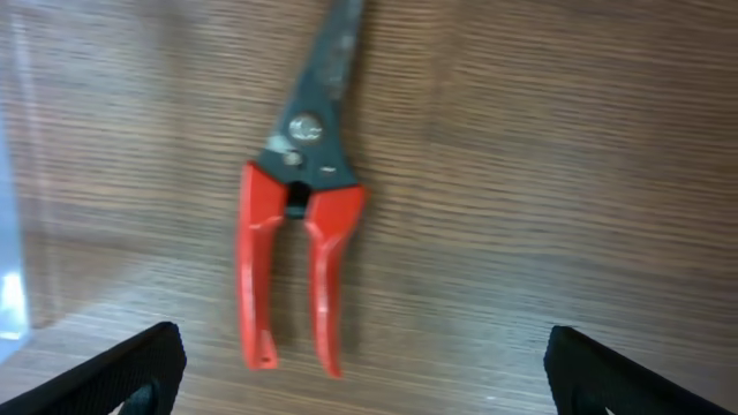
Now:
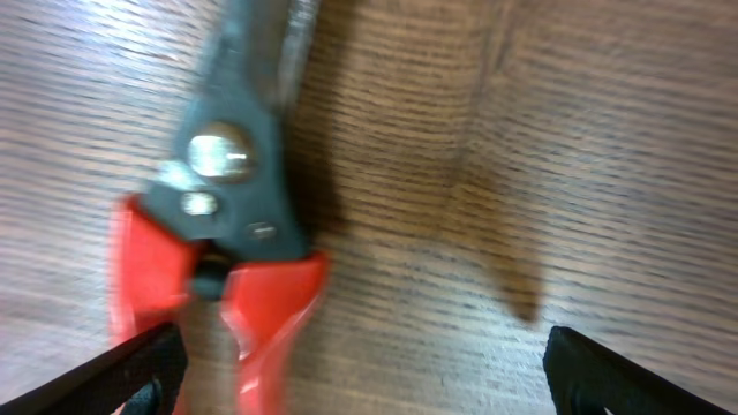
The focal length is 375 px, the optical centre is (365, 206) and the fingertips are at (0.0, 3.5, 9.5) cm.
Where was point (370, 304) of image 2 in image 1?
[386, 224]
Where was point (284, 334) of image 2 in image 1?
[338, 237]
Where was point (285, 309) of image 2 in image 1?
[339, 219]
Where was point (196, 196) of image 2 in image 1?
[291, 154]
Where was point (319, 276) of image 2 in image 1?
[357, 199]
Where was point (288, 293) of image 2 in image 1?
[343, 207]
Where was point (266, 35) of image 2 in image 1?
[330, 62]
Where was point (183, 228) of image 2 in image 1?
[282, 175]
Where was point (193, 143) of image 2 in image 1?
[291, 123]
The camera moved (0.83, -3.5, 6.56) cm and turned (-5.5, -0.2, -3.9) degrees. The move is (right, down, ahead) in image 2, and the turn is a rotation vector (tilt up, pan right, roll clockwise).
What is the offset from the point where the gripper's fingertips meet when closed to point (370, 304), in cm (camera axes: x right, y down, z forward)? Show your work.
Match in image 1: (386, 224)
Lens distortion: small
With the camera's turn undone = (386, 224) rotated by (5.5, 0.2, 3.9) degrees = (387, 189)
Disparity in y = 189 - 304 = -115 px
Pixels from centre = 189 - 206 = -17 px
Depth = (focal length · move down - pixels from centre · move ahead) / disparity = (375 · (-3.5) - (-17) · 6.56) / (-115) = (-1312.5 - (-111.52)) / (-115) = -1200.98 / (-115) = 10.4 cm
Right of the camera = (x - centre x) · depth / focal length = (370 - 365) · 10.4 / 375 = 0.1 cm
Down from the camera = (y - centre y) · depth / focal length = (304 - 206) · 10.4 / 375 = 2.7 cm
From the fingertips = (right, down, depth) - fingertips = (0.1, 2.7, 10.4) - (0.0, 3.5, 9.5) = (0.1, -0.8, 0.9) cm
Would the fingertips close on that exact spot? maybe
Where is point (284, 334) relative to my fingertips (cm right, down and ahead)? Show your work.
Match in image 1: (338, 237)
Lens distortion: small
With the camera's turn undone = (338, 237) rotated by (5.5, 0.2, 3.9) degrees = (339, 199)
Disparity in y = 199 - 334 = -135 px
Pixels from centre = 199 - 206 = -7 px
Depth = (focal length · move down - pixels from centre · move ahead) / disparity = (375 · (-3.5) - (-7) · 6.56) / (-135) = (-1312.5 - (-45.92)) / (-135) = -1266.58 / (-135) = 9.4 cm
Right of the camera = (x - centre x) · depth / focal length = (284 - 365) · 9.4 / 375 = -2.0 cm
Down from the camera = (y - centre y) · depth / focal length = (334 - 206) · 9.4 / 375 = 3.2 cm
From the fingertips = (right, down, depth) - fingertips = (-2.0, 3.2, 9.4) - (0.0, 3.5, 9.5) = (-2.0, -0.3, -0.1) cm
Would the fingertips close on that exact spot? maybe
